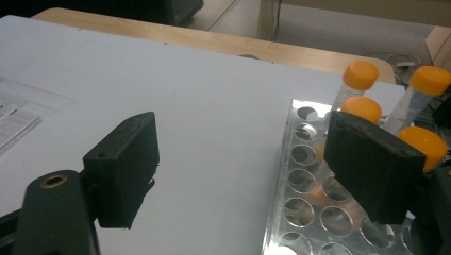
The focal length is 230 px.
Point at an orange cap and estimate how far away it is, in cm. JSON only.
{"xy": [421, 138], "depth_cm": 11.8}
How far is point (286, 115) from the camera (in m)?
0.309
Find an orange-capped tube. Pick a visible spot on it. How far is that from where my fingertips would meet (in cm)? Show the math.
Where the fingertips would meet: at (243, 141), depth ≈ 11.2 cm
Orange-capped tube: at (358, 105), depth ≈ 13.2 cm
Forward = object depth - fingertip depth = 13.2 - 11.2 = 2.0 cm
Right of the fingertips ≈ 6.8 cm
Down from the fingertips ≈ -1.9 cm
Straight-line distance = sqrt(forward^2 + right^2 + down^2) = sqrt(2.0^2 + 6.8^2 + (-1.9)^2) = 7.3 cm
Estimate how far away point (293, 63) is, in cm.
42.0
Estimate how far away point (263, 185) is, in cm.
24.3
